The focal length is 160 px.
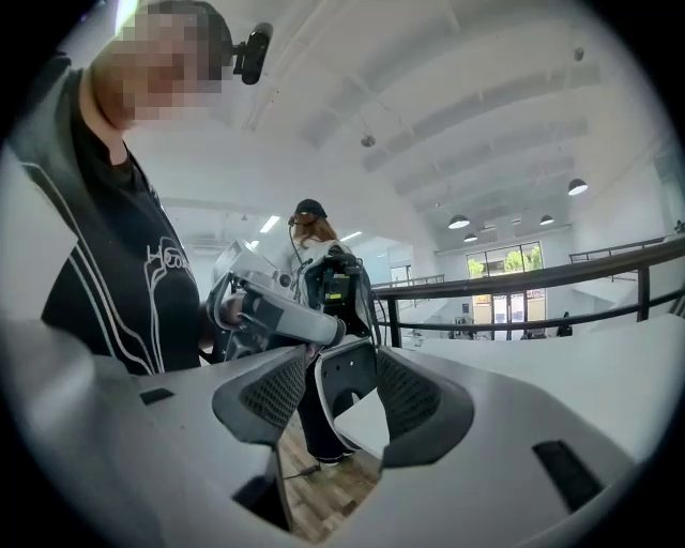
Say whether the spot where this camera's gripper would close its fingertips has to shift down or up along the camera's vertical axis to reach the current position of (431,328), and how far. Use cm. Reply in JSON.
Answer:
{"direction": "down", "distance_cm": 29.6}

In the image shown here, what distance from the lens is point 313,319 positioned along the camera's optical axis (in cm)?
14.7

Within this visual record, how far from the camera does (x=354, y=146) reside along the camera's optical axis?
293.3cm

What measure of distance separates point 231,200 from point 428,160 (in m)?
4.338

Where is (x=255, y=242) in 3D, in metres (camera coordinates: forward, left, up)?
(4.876, 2.862, 0.893)

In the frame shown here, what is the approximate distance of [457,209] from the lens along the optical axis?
16.264 feet

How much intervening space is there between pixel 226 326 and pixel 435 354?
69.9cm

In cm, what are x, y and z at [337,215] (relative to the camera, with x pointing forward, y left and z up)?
(351.4, 11.2, 121.3)

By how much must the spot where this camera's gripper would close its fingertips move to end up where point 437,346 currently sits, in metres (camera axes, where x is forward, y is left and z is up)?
(0.518, -0.431, -0.291)

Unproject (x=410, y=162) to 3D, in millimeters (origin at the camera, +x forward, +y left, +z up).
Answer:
(3398, -1681, 2669)

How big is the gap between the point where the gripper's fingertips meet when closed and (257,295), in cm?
11.6

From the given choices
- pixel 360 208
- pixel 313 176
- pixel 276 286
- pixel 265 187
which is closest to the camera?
pixel 276 286

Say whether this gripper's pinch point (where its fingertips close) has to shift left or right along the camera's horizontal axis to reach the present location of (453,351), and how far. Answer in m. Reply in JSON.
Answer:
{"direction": "right", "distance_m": 0.457}

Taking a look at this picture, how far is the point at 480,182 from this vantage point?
3.573 metres

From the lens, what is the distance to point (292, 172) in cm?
265.3

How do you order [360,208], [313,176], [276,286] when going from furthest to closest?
[360,208] > [313,176] > [276,286]

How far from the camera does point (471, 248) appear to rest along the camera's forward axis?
227.41 inches

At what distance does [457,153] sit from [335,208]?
3292 millimetres

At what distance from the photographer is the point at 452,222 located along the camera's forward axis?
367.6 centimetres

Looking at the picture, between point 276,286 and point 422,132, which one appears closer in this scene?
point 276,286

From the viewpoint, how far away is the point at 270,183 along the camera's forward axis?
96.83 inches

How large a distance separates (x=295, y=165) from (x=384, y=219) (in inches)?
112.08

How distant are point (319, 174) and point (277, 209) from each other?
3.732ft

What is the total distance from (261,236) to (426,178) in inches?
206.74

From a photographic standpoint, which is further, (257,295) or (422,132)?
(422,132)

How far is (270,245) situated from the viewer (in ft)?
16.029

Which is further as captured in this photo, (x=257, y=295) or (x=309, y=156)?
(x=309, y=156)
